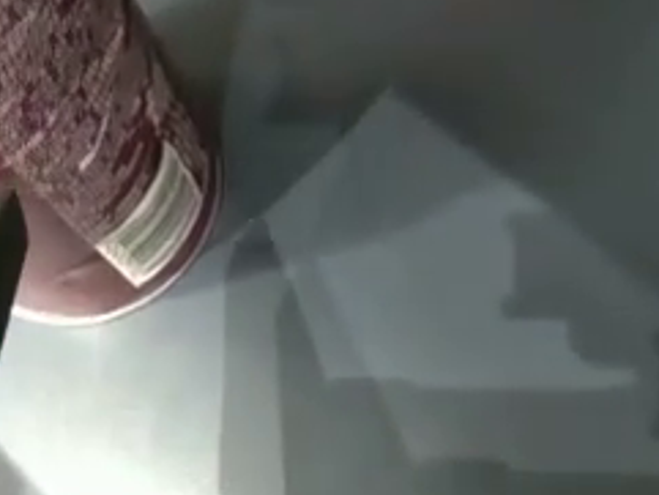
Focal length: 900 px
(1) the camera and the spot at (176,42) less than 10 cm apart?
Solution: Nope
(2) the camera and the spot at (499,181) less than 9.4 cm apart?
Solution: Nope
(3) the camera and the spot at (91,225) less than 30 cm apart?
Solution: Yep
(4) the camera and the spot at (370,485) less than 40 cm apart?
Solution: Yep
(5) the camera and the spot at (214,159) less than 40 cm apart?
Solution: Yep
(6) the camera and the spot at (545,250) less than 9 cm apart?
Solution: Nope
